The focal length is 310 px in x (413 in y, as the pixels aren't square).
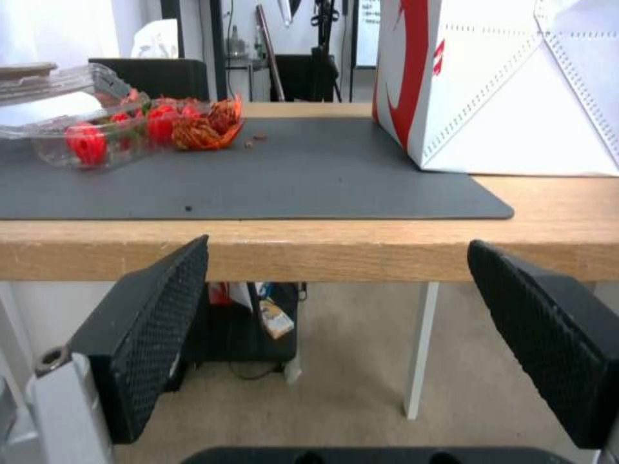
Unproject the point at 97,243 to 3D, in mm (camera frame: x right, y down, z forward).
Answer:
(-138, 5, 200)

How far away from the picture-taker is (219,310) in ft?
4.407

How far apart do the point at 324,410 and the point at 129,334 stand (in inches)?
43.05

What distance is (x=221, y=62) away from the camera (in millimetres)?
1398

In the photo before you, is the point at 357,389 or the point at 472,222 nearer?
the point at 472,222

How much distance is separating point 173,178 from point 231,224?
0.116 metres

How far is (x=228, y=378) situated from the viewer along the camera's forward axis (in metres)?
1.171

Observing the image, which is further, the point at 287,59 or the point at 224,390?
the point at 287,59

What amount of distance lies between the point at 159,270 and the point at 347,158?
0.273 metres

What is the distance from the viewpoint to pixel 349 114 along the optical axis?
61.6 centimetres

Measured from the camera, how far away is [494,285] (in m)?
0.104

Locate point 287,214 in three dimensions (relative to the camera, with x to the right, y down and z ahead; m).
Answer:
(-0.017, -0.010, 0.225)

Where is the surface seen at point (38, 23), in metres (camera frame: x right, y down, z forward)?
(-0.650, -0.373, 0.738)

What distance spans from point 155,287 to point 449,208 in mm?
207

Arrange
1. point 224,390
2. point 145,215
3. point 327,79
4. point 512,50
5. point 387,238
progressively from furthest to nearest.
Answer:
point 327,79 → point 224,390 → point 512,50 → point 145,215 → point 387,238

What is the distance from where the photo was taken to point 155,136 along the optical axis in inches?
14.29

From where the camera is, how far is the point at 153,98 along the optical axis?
2.341 ft

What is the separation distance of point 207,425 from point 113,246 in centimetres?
97.8

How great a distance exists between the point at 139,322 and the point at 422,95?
28.9 centimetres

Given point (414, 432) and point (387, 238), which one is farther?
point (414, 432)

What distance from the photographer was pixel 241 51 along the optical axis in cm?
184.0

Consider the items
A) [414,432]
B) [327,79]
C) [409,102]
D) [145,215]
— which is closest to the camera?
[145,215]

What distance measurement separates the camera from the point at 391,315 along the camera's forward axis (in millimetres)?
1455
